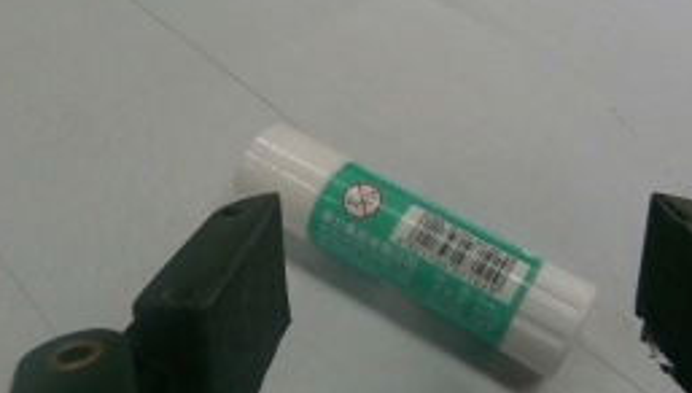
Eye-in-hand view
Locate a green label with one point. Answer missing if you can't see it.
(x=416, y=246)
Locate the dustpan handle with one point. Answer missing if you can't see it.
missing
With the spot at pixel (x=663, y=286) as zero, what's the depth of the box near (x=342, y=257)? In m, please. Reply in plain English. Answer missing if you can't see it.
missing
